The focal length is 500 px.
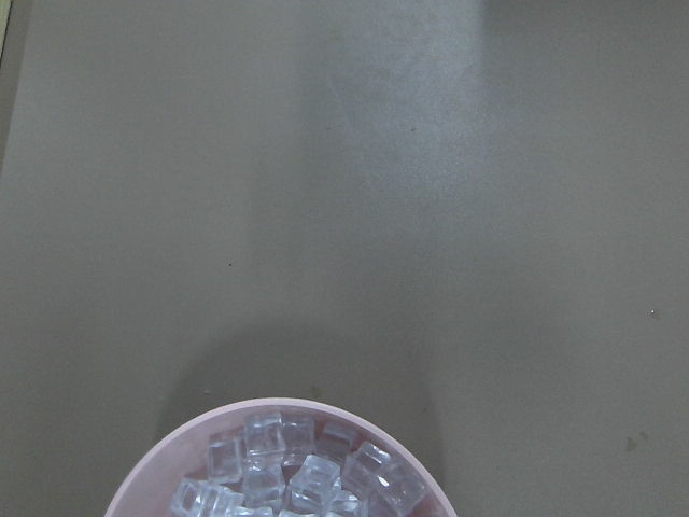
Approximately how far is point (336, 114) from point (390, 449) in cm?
25.2

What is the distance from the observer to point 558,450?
1.075ft

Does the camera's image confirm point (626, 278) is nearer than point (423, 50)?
Yes

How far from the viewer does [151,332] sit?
37.8cm

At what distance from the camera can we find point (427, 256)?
14.33 inches

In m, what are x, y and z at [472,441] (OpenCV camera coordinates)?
(0.085, 0.124, 0.335)

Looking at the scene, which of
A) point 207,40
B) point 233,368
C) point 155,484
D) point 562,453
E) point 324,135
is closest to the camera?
point 155,484

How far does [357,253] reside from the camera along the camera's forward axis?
37.1cm

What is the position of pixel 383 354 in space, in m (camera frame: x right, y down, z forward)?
(0.027, 0.070, 0.353)

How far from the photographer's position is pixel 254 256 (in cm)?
38.0

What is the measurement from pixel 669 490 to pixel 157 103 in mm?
468

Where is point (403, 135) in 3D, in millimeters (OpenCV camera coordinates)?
(44, -94, 385)

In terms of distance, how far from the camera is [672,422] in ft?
1.059

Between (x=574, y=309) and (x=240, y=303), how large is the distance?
9.40 inches

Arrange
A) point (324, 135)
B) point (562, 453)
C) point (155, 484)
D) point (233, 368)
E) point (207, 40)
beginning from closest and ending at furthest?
point (155, 484), point (562, 453), point (233, 368), point (324, 135), point (207, 40)

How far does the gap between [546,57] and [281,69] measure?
209 mm

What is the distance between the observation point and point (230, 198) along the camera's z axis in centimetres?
39.2

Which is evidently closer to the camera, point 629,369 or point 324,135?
point 629,369

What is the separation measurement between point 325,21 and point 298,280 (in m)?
0.219

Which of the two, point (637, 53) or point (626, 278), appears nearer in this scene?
point (626, 278)

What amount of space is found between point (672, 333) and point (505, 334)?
0.358 ft

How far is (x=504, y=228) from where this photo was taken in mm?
361

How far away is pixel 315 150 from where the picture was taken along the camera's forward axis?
15.41 inches
